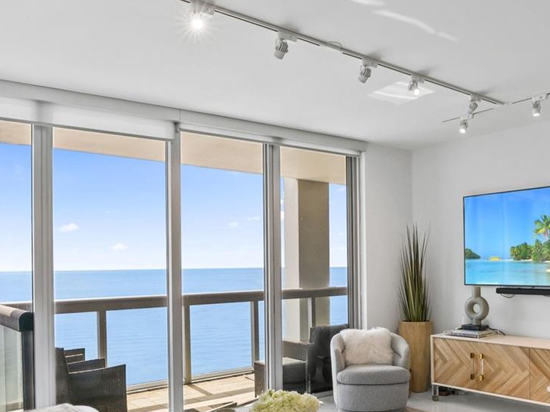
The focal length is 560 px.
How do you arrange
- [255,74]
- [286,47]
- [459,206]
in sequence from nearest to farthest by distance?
[286,47] < [255,74] < [459,206]

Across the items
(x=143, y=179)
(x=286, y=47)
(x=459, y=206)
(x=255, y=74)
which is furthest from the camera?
(x=459, y=206)

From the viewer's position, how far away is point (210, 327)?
481 cm

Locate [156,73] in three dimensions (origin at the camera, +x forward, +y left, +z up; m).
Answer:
(3.79, 0.73, 0.82)

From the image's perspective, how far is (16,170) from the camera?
415cm

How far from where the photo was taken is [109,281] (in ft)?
14.3

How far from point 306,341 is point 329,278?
67 cm

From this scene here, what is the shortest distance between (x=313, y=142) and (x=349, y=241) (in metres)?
1.10

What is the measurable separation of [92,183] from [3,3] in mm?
1766

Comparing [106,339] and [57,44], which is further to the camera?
[106,339]

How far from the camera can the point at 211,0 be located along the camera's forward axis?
2.75 metres

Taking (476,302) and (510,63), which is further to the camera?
(476,302)

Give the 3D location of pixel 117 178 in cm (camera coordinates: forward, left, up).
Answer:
(453, 119, 19)

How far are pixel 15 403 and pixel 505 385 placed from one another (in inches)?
149

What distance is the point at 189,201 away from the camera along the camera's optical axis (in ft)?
15.8

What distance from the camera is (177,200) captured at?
4.68 metres

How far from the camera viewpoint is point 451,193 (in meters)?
5.70

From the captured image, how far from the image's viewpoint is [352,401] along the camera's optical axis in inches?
180

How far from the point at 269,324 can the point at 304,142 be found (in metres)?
1.73

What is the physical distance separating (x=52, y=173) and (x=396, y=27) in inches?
104

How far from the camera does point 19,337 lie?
3.98 meters

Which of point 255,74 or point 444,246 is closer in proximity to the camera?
point 255,74

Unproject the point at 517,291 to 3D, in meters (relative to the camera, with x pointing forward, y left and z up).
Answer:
(4.91, -2.23, -0.79)
